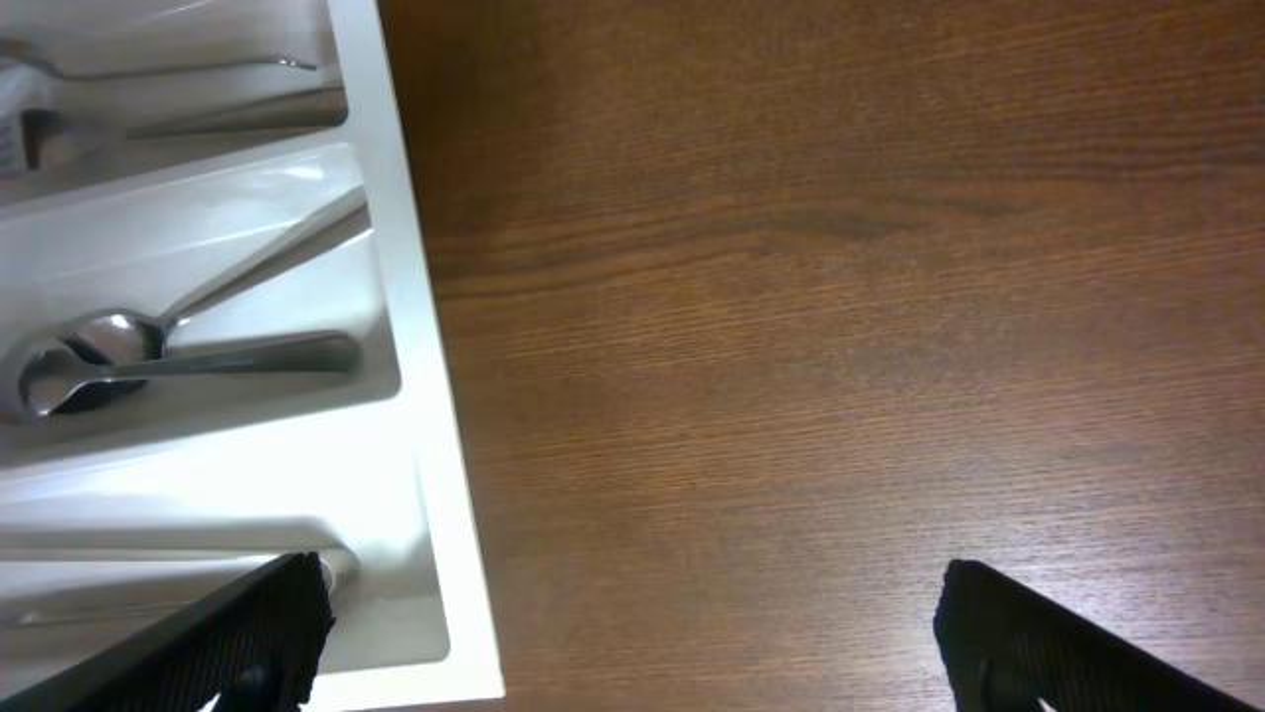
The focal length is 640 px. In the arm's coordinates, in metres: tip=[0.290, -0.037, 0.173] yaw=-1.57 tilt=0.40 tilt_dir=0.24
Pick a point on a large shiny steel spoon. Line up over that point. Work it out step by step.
Large shiny steel spoon: at (111, 335)
Where the gripper would land: (671, 419)
Error right in the image: about -0.268 m
Error up in the image: about 0.034 m
Image right, in the arm's axes = (cos(yaw), sin(yaw)) = (cos(-1.57), sin(-1.57)) = (0.001, -1.000)
Image up, in the arm's axes = (-sin(yaw), cos(yaw)) = (1.000, 0.001)
Move = error right * image right + error up * image up = -0.268 * (0.001, -1.000) + 0.034 * (1.000, 0.001) = (0.034, 0.268) m
New position = tip + move = (0.290, -0.037) + (0.034, 0.268) = (0.324, 0.231) m
Length of the move = sqrt(0.034^2 + 0.268^2) = 0.270 m
Lined up to begin with (within 0.02 m)? 0.270 >= 0.02, so no
